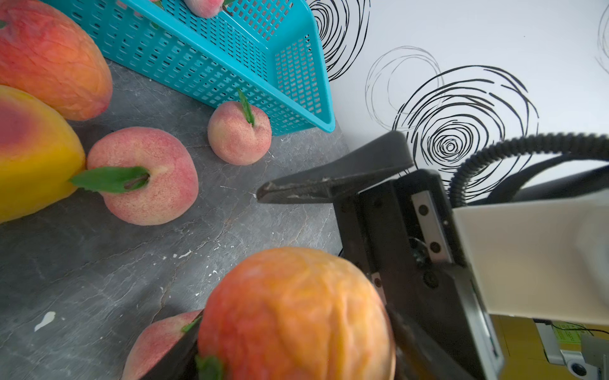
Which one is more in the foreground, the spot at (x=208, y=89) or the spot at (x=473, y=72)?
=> The spot at (x=208, y=89).
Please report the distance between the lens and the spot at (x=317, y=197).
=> 13 cm.
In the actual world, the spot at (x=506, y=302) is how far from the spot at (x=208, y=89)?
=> 31 cm.
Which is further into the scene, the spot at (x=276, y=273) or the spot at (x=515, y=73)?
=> The spot at (x=515, y=73).
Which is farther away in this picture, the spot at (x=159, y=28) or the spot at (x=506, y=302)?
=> The spot at (x=159, y=28).
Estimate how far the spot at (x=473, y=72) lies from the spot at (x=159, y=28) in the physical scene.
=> 63 cm.
